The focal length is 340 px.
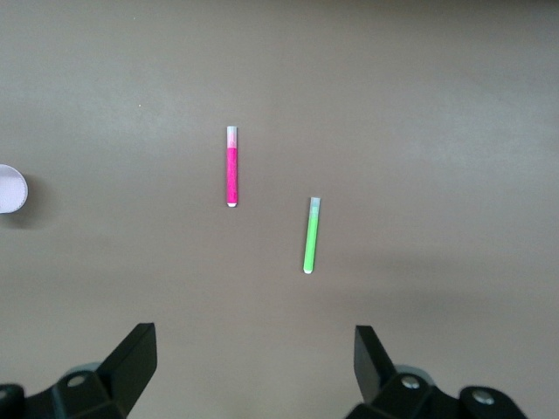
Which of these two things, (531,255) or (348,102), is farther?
(531,255)

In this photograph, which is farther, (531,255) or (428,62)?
(531,255)

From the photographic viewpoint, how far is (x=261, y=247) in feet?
1.93

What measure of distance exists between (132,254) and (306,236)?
0.997ft

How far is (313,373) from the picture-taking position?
61.7 cm

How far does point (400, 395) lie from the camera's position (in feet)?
0.32

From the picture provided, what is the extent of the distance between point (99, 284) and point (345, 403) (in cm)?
49.8

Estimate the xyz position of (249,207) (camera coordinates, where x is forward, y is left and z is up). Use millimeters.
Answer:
(579, 55, 6)

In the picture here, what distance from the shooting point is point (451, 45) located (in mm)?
552

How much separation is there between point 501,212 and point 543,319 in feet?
0.72

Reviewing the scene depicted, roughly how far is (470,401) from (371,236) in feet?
1.66

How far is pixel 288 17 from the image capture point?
0.54m

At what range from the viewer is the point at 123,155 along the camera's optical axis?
56.5cm

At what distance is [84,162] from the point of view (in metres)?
0.56

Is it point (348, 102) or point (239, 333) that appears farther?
point (239, 333)

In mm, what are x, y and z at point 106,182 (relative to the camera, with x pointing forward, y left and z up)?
(570, 296, 48)

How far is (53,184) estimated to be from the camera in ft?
1.87

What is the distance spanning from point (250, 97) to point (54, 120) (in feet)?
1.07

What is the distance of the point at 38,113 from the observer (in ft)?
1.82

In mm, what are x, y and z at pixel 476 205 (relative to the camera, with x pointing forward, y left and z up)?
(585, -339, 9)

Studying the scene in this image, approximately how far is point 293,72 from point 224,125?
14.3 centimetres
